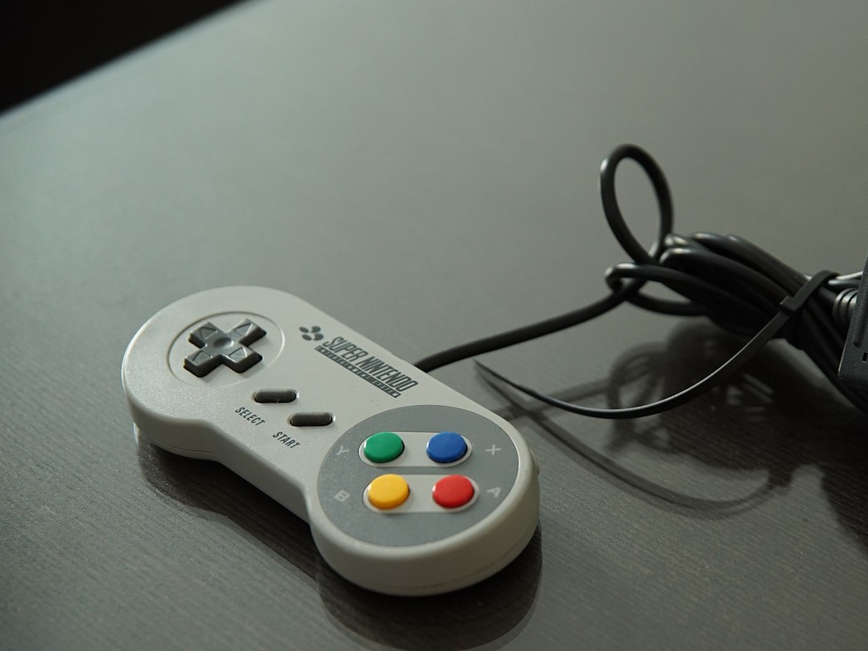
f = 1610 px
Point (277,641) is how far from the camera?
427 mm.
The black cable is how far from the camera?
503 mm.
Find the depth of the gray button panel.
438 mm.
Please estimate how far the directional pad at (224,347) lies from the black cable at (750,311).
161 mm.
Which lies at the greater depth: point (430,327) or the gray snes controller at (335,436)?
Point (430,327).
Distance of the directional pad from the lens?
480 mm.
